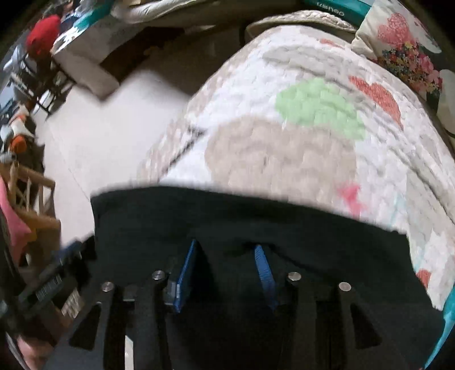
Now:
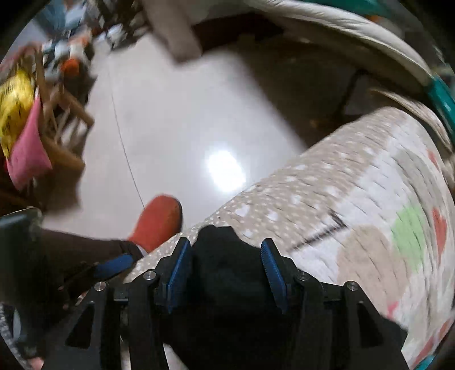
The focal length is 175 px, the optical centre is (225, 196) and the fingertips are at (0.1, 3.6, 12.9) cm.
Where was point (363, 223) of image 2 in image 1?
[228, 119]
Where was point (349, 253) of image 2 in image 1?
[219, 151]
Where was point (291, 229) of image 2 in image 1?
[159, 161]
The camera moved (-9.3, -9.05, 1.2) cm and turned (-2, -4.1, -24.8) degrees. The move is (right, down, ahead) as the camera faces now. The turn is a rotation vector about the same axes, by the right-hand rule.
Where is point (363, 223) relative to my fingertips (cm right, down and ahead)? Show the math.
In image 1: (228, 119)
Lens distortion: too large to triangulate
Estimated depth ~ 13.0 cm
Right of the camera ~ 13.6 cm
Down from the camera ~ 2.6 cm
Offset = (right, down, depth) - fingertips = (13.6, 2.6, 13.0) - (0.1, 3.6, 12.9) = (13.5, -1.0, 0.1) cm
Between the fingers? no
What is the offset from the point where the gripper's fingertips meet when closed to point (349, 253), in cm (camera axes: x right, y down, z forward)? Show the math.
In image 1: (219, 151)
Lens distortion: too large to triangulate
Estimated depth ~ 12.5 cm
Right of the camera ~ 11.4 cm
Down from the camera ~ 5.3 cm
Offset = (right, down, depth) - fingertips = (11.4, 5.3, 12.5) - (0.1, 3.6, 12.9) = (11.3, 1.7, -0.4) cm
Between the fingers? no
